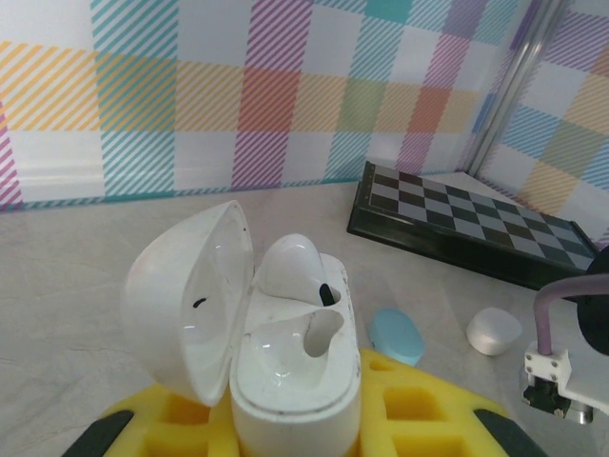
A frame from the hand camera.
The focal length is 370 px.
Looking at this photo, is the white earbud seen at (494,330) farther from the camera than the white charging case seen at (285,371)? yep
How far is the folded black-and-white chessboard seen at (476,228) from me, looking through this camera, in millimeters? 514 millimeters
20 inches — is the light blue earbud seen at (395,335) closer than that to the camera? yep
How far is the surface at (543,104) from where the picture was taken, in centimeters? 75.7 centimeters
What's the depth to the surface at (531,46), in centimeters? 73.9 centimeters
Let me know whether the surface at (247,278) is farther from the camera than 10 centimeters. nope
